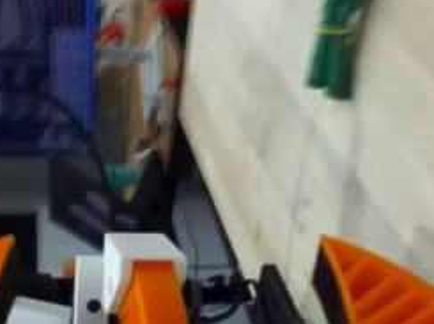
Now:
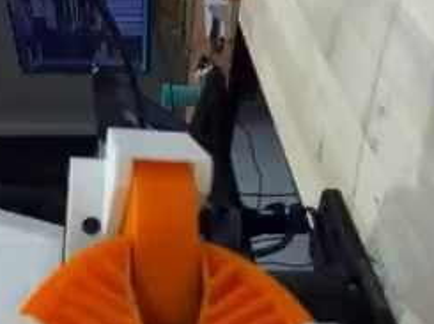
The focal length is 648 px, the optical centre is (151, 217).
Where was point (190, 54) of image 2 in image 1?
[128, 137]
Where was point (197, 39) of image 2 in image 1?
[134, 124]
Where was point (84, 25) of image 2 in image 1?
[29, 113]
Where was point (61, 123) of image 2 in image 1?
[9, 201]
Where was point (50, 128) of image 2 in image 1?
out of view
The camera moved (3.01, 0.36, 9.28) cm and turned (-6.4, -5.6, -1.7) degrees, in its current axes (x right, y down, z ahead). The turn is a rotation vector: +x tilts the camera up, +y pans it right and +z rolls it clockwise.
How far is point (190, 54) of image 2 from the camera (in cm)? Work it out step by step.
Same point in image 1: (128, 137)
Lens distortion: small
Corrected for the turn = (128, 137) rotated by (6.4, 5.6, 1.7) degrees = (195, 62)
Disparity in y = 62 - 54 = 8 px, too small to triangulate
Depth ~ 202.0 cm
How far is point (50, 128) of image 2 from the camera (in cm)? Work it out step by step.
Same point in image 1: out of view, so can't triangulate
Depth ~ 314.5 cm
